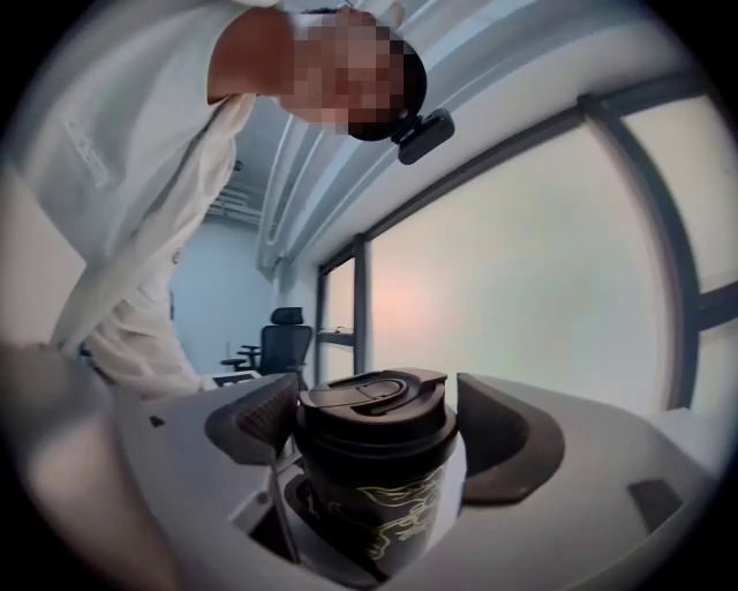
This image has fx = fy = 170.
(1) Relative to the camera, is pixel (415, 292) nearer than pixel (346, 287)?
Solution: yep
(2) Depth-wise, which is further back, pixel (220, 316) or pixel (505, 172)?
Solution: pixel (220, 316)
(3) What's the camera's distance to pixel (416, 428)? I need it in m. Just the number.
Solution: 0.06
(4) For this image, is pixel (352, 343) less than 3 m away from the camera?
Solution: yep
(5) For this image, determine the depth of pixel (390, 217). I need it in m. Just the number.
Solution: 1.36
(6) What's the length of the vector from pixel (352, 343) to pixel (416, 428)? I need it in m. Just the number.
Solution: 1.55
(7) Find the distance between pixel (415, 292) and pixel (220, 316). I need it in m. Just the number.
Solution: 2.85
